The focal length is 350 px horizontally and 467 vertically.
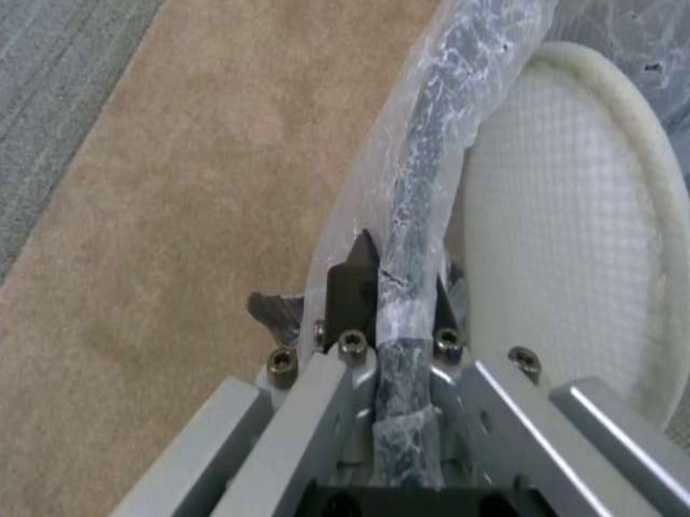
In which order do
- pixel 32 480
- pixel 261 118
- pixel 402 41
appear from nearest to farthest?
pixel 32 480 < pixel 261 118 < pixel 402 41

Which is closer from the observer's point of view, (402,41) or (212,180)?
(212,180)

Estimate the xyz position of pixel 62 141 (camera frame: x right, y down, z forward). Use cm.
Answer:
(-37.6, -11.9, 46.1)

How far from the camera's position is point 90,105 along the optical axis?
0.486 metres

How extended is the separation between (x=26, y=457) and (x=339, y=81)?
0.513m

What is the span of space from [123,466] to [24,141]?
358 mm

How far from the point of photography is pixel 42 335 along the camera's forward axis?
37.2 cm

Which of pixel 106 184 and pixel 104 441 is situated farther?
pixel 106 184

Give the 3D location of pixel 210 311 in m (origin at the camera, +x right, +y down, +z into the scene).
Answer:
(-0.153, 0.044, 0.402)

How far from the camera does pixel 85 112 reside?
0.483 metres

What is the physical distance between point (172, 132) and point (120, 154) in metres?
0.069

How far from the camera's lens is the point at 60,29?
0.536m

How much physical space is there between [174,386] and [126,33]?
44.0cm

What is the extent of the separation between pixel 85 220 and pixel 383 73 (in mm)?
452

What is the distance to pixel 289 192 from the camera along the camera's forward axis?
47.1 centimetres

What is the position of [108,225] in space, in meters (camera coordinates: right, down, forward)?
(-0.288, -0.033, 0.424)

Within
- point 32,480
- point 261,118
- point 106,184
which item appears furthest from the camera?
point 261,118

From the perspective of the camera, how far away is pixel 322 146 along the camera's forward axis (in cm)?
50.4

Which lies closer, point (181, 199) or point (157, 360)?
point (157, 360)

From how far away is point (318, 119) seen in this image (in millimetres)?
521

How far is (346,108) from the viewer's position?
536 mm

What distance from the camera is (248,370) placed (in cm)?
38.4

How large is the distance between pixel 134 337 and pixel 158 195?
141mm
